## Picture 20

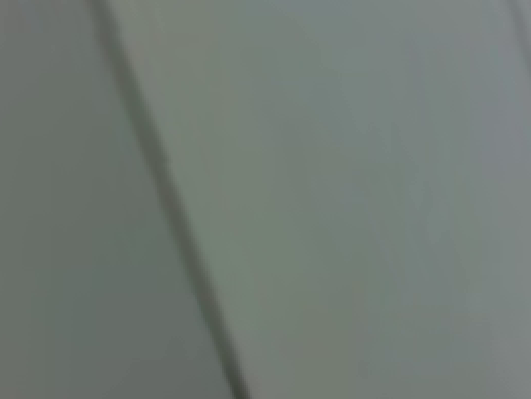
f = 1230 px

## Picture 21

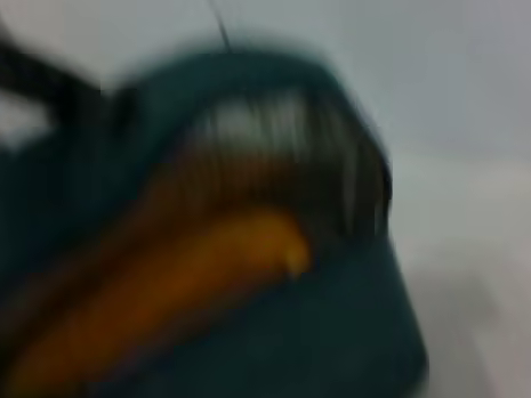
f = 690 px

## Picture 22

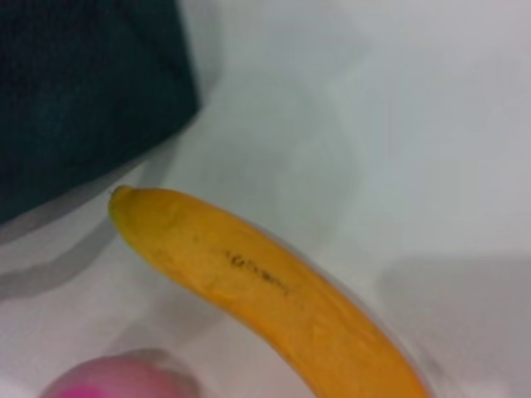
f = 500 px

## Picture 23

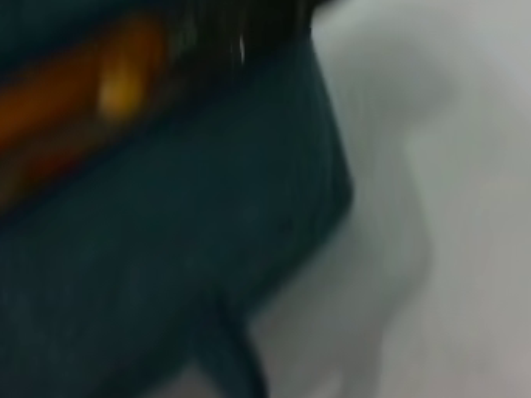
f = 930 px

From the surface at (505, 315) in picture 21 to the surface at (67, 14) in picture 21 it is 81 cm.
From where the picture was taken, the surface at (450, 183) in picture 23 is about 37 cm away.
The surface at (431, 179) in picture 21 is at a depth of 59 cm.
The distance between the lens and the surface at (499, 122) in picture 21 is 50 cm.
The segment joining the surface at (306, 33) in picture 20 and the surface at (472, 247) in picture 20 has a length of 21 cm.
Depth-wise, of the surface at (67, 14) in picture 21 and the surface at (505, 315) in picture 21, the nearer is the surface at (505, 315) in picture 21.
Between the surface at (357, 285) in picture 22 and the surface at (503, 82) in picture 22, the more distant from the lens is the surface at (503, 82) in picture 22.
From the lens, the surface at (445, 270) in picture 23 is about 35 cm away.
